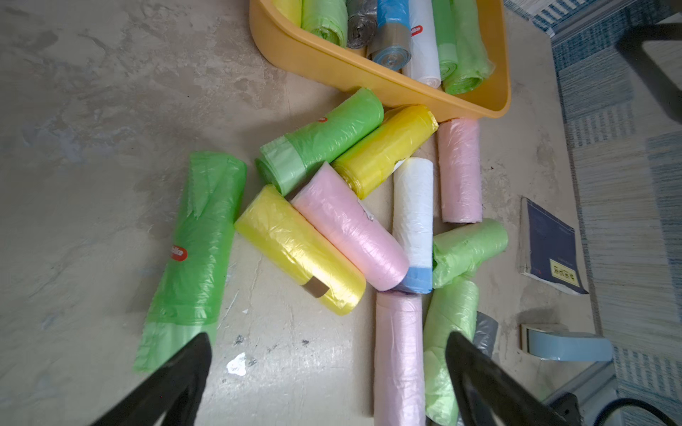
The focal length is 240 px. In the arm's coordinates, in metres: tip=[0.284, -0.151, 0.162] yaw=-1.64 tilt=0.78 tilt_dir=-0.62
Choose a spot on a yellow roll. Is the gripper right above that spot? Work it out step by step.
Yellow roll: pixel (271, 224)
Where the gripper would land: (260, 290)
Error right in the image ≈ -0.003 m
Error up in the image ≈ 0.054 m
Image right, in the arm's axes = (cos(yaw), sin(yaw)) = (cos(-1.64), sin(-1.64)) = (-0.069, -0.998)
Image up, in the arm's axes = (-sin(yaw), cos(yaw)) = (0.998, -0.069)
Move = error right * image right + error up * image up = -0.003 * (-0.069, -0.998) + 0.054 * (0.998, -0.069) = (0.054, -0.001) m
Goal = tip + move = (0.284, -0.151) + (0.054, -0.001) = (0.338, -0.152) m
Distance to move = sqrt(0.054^2 + (-0.001)^2) = 0.054 m
Lined up (within 0.02 m)? 0.054 >= 0.02, so no
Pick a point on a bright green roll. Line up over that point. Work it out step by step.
Bright green roll: pixel (465, 246)
Where the gripper would land: (260, 290)
Error right in the image ≈ 0.227 m
Error up in the image ≈ 0.038 m
Image right, in the arm's axes = (cos(yaw), sin(yaw)) = (cos(-1.64), sin(-1.64)) = (-0.069, -0.998)
Image up, in the arm's axes = (-sin(yaw), cos(yaw)) = (0.998, -0.069)
Move = error right * image right + error up * image up = 0.227 * (-0.069, -0.998) + 0.038 * (0.998, -0.069) = (0.022, -0.229) m
Goal = tip + move = (0.284, -0.151) + (0.022, -0.229) = (0.306, -0.380) m
Distance to move = sqrt(0.022^2 + (-0.229)^2) = 0.230 m
Lined up before moving (within 0.02 m)? 0.230 >= 0.02, so no
